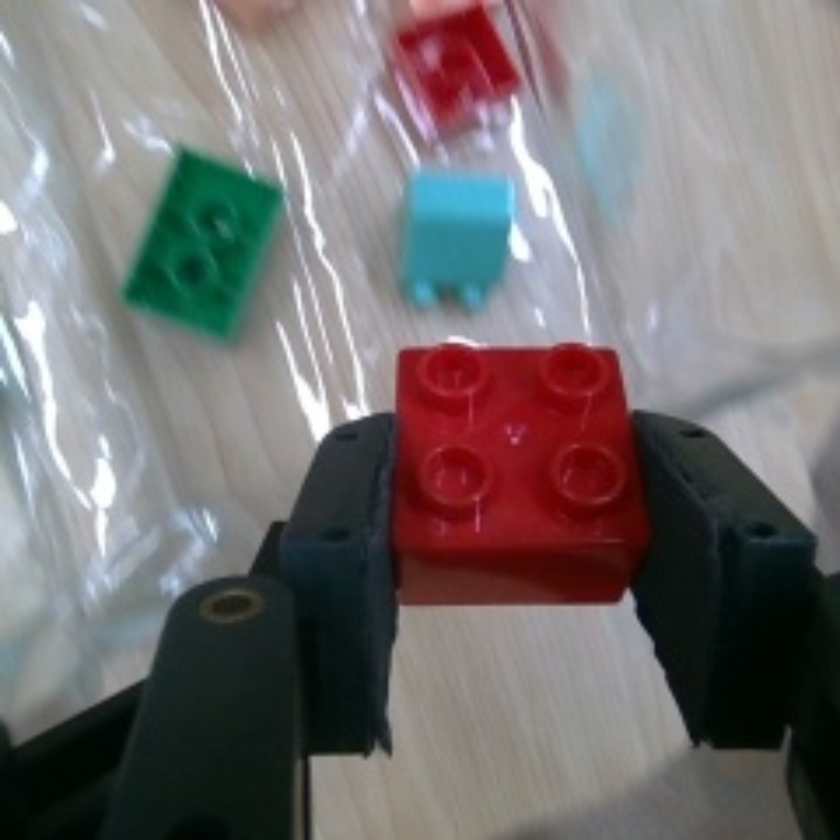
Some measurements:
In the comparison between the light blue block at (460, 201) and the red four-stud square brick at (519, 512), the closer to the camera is the red four-stud square brick.
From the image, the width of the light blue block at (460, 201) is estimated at 3.1 cm.
